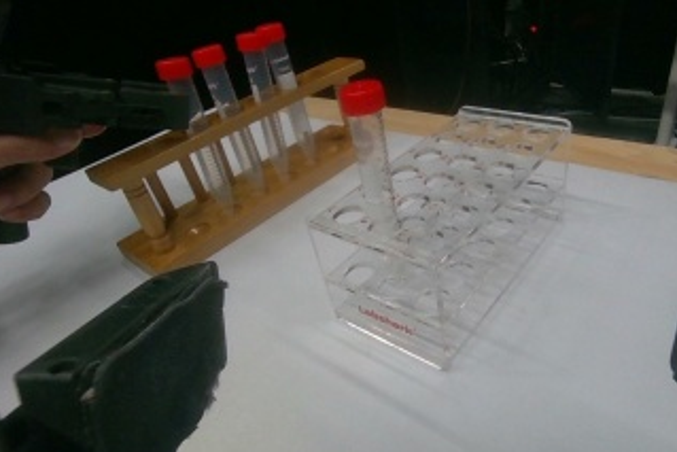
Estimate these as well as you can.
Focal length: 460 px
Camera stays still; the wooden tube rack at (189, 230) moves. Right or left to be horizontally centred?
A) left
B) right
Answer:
B
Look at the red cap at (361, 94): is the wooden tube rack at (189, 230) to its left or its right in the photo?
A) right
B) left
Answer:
B
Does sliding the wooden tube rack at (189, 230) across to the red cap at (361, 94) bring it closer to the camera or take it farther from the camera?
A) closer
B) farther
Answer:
A
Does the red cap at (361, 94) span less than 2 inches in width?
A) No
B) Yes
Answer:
B
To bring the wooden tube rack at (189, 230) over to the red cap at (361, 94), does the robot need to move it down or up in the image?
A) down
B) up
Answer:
B
